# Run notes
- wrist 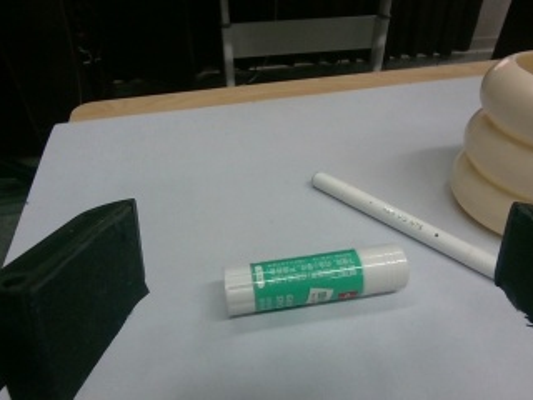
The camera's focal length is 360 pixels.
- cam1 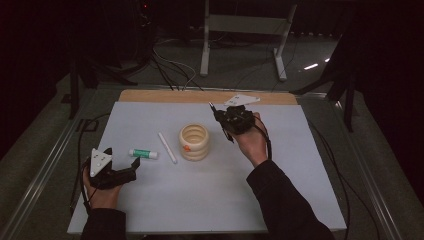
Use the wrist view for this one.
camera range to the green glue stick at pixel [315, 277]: 18.3 centimeters
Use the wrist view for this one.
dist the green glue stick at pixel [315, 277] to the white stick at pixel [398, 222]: 8.4 centimeters
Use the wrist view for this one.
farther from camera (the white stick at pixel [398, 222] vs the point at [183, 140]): the point at [183, 140]
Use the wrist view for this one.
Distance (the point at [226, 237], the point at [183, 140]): 13.5 centimeters
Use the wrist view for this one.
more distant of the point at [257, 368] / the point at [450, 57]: the point at [450, 57]
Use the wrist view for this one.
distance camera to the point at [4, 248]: 112.2 centimeters
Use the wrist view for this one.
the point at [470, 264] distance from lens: 20.8 centimeters
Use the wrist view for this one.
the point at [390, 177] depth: 28.7 centimeters
